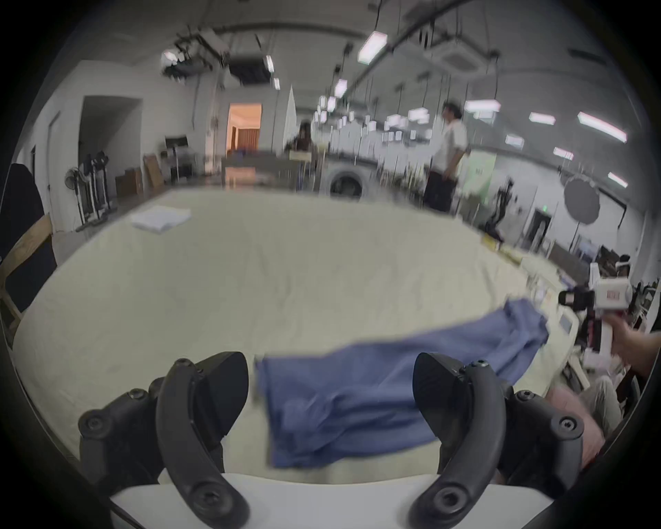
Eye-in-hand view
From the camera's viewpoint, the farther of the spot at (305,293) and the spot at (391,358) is the spot at (305,293).
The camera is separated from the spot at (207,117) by 387.0 centimeters.
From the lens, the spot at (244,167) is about 152.1 centimeters away.
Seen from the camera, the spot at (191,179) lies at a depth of 429.4 centimeters.
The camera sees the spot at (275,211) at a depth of 68.8 centimeters.
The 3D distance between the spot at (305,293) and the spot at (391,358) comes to 17.9 centimeters.
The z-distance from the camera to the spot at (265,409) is 16.3 centimeters.
